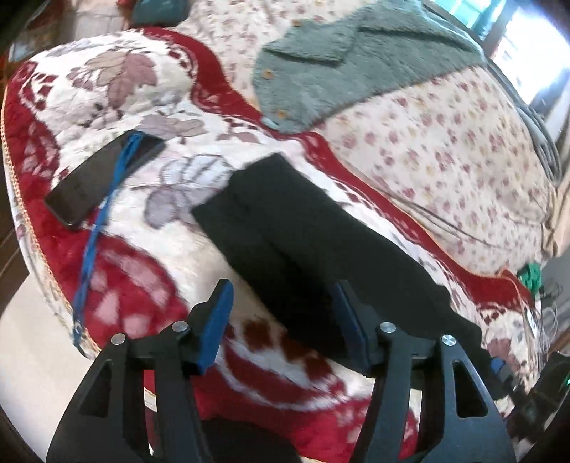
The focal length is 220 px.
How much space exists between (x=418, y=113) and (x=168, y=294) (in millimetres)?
602

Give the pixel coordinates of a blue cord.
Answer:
(96,228)

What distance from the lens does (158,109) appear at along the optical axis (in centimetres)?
31.2

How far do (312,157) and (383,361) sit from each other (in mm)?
376

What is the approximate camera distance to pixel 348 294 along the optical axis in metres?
0.101

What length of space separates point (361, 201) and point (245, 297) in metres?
0.277

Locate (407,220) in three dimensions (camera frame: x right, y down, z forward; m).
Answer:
(0.284, -0.028, 0.441)

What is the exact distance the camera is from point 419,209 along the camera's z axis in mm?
456

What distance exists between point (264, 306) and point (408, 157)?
47.2 cm

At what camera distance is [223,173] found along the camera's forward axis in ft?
0.776

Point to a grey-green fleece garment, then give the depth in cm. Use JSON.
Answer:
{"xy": [338, 61], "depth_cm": 38.7}

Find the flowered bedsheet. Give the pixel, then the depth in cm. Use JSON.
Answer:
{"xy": [445, 160], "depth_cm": 42.4}

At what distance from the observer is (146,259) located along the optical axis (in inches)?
5.91

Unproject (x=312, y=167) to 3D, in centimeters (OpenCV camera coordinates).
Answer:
(5.2, -11.2, 36.0)

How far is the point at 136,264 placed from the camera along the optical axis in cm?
14.6

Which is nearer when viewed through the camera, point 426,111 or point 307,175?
point 307,175

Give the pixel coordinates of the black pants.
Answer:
(292, 232)

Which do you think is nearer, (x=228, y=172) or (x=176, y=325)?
(x=176, y=325)

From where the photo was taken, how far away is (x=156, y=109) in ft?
1.021

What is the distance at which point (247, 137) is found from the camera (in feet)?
1.062

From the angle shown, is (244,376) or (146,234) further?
(146,234)
